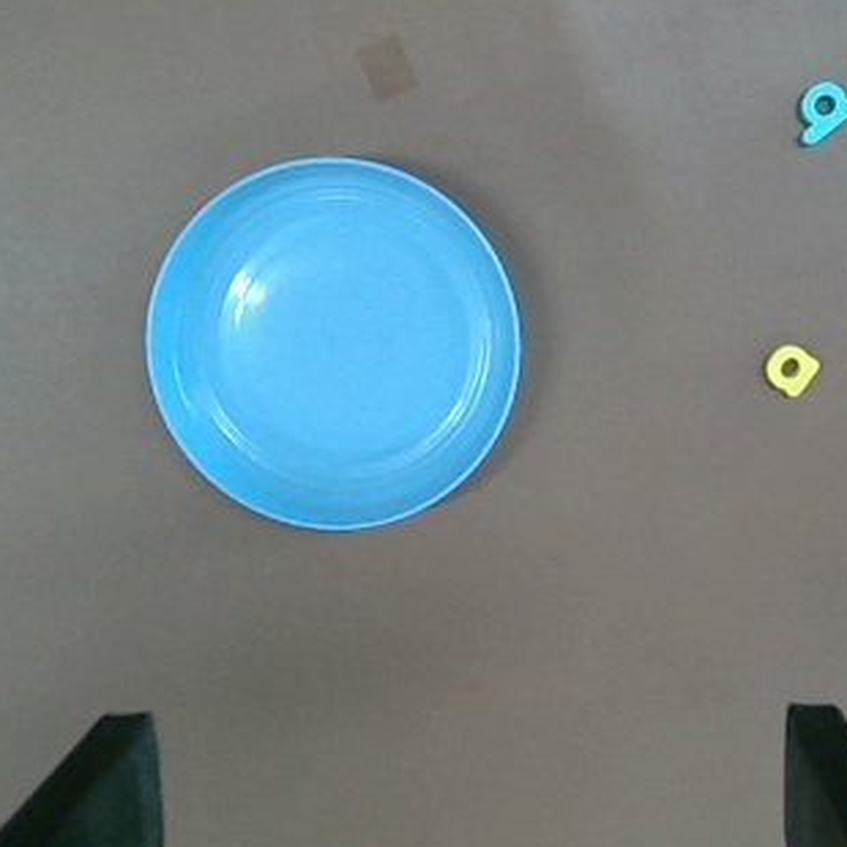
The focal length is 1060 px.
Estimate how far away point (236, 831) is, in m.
0.61
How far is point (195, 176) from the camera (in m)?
0.57
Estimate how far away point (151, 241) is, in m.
0.58
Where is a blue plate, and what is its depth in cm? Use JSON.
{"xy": [331, 315], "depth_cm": 57.6}
